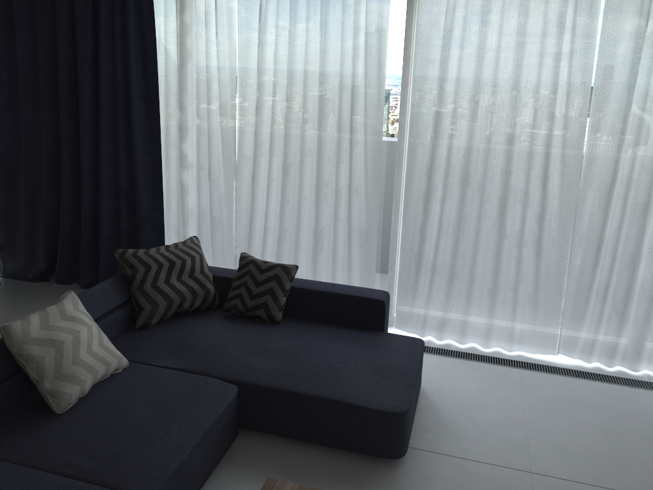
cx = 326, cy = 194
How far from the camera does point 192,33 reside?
4.21m

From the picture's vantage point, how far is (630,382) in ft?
11.9

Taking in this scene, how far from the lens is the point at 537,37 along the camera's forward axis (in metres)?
3.53

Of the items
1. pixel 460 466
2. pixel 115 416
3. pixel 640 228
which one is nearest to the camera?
pixel 115 416

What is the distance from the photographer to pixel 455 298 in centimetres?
397

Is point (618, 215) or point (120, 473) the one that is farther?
point (618, 215)

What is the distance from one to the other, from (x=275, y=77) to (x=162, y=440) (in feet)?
8.34

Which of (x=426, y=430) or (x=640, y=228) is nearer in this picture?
(x=426, y=430)

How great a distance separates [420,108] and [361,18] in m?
0.73

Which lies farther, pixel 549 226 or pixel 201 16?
pixel 201 16

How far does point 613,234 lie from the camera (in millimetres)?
3620

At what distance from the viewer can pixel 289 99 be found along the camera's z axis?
4.02m

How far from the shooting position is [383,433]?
270 cm

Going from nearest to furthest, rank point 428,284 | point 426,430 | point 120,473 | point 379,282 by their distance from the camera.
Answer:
point 120,473, point 426,430, point 428,284, point 379,282

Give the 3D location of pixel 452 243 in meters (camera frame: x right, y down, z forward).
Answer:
(0.87, 0.34, 3.88)

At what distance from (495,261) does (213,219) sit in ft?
6.93

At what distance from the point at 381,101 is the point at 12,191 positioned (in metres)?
3.25

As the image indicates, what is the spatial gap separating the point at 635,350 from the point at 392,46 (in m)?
2.59

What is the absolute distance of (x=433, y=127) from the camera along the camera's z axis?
373cm

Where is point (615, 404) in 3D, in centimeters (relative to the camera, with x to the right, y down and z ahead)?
(171, 124, 334)

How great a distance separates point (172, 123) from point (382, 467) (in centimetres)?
289

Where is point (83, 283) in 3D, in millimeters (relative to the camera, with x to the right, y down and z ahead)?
(-2031, 742, 4703)

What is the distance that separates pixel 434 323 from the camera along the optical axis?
406 centimetres
